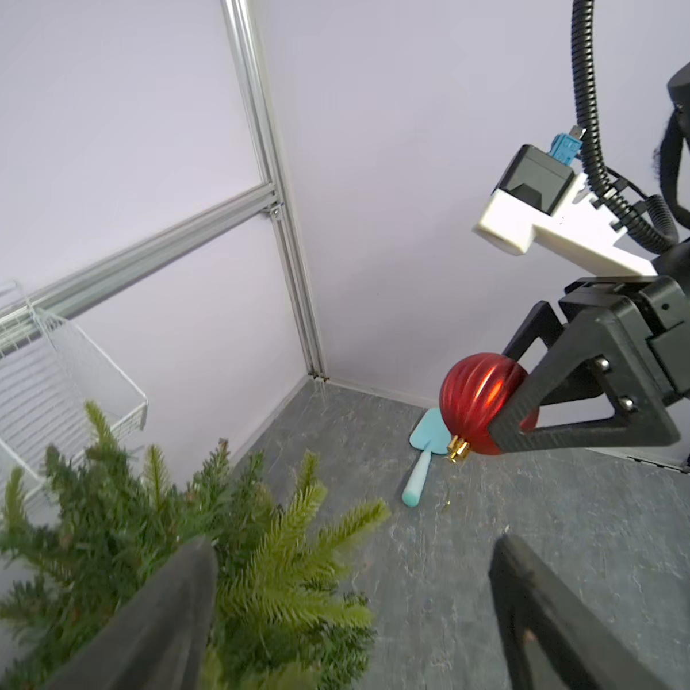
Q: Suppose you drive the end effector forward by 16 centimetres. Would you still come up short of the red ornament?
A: No.
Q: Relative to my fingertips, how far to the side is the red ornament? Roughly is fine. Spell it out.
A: Right by seven centimetres.
